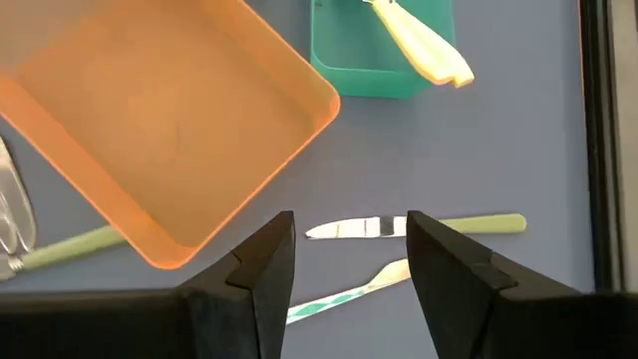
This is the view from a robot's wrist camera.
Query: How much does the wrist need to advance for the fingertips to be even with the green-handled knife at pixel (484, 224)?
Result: Approximately 19.3 cm.
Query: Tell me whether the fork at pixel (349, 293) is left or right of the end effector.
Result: Right.
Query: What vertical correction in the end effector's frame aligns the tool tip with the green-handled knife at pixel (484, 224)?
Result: 10.4 cm down.
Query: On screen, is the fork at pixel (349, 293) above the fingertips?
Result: No.
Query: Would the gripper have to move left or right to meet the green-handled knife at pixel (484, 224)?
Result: Right.
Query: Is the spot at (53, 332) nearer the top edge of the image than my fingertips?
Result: No.
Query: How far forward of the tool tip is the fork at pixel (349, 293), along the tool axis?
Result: Approximately 14.5 cm.
